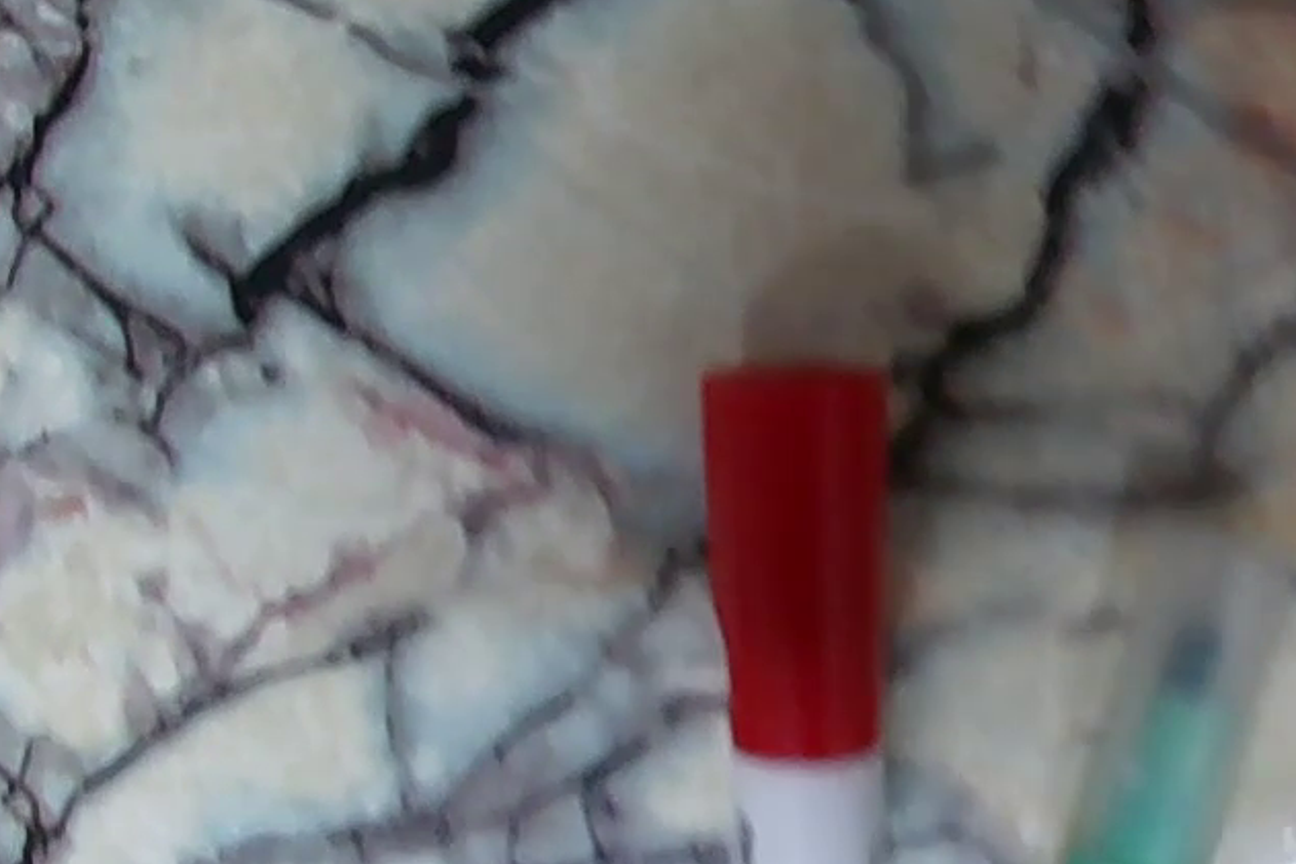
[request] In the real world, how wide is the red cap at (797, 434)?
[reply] 0.017 m
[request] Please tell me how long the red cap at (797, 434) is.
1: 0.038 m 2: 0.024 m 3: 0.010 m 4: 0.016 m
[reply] 1
